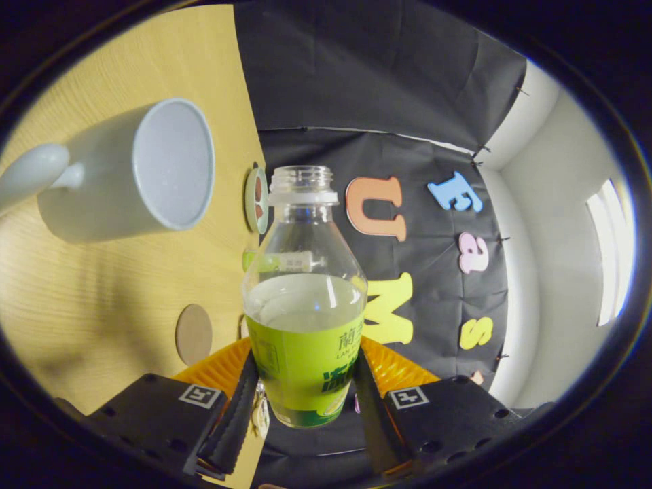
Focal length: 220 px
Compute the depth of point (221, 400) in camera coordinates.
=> Approximately 5.8 cm.
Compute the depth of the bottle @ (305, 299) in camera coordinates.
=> Approximately 9.1 cm.
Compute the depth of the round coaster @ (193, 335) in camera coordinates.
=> Approximately 25.6 cm.
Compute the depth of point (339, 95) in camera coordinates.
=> Approximately 74.5 cm.
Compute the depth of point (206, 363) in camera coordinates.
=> Approximately 9.1 cm.
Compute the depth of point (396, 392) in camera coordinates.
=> Approximately 6.9 cm.
